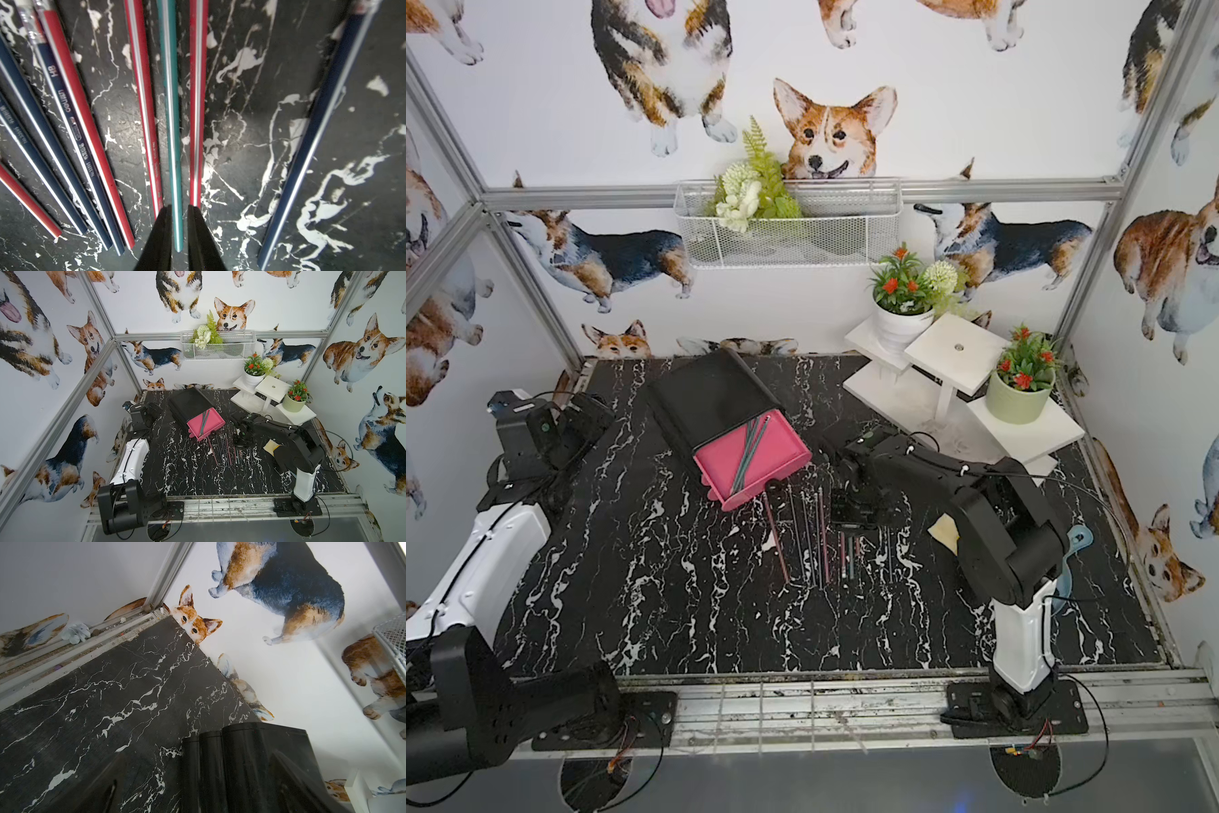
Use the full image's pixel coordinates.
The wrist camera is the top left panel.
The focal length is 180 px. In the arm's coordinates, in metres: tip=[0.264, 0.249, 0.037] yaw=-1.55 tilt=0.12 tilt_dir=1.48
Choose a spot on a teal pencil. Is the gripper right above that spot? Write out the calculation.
Teal pencil: pixel (167, 77)
Where the gripper would land: (185, 182)
Offset right in the image ≈ -0.010 m
Offset up in the image ≈ 0.064 m
Image right, in the arm's axes = (cos(yaw), sin(yaw)) = (cos(-1.55), sin(-1.55)) = (0.021, -1.000)
Image up, in the arm's axes = (-sin(yaw), cos(yaw)) = (1.000, 0.021)
Move = offset right × image right + offset up × image up = -0.010 × (0.021, -1.000) + 0.064 × (1.000, 0.021) = (0.064, 0.011) m
Goal = tip + move = (0.264, 0.249) + (0.064, 0.011) = (0.328, 0.260) m
Distance to move = √(0.064² + 0.011²) = 0.065 m
Lined up (within 0.02 m)? 0.065 ≥ 0.02, so no
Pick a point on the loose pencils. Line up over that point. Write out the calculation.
Loose pencils: pixel (86, 118)
Where the gripper would land: (185, 182)
Offset right in the image ≈ -0.057 m
Offset up in the image ≈ 0.040 m
Image right, in the arm's axes = (cos(yaw), sin(yaw)) = (cos(-1.55), sin(-1.55)) = (0.021, -1.000)
Image up, in the arm's axes = (-sin(yaw), cos(yaw)) = (1.000, 0.021)
Move = offset right × image right + offset up × image up = -0.057 × (0.021, -1.000) + 0.040 × (1.000, 0.021) = (0.039, 0.058) m
Goal = tip + move = (0.264, 0.249) + (0.039, 0.058) = (0.303, 0.307) m
Distance to move = √(0.039² + 0.058²) = 0.070 m
Lined up before moving (within 0.02 m)? 0.070 ≥ 0.02, so no
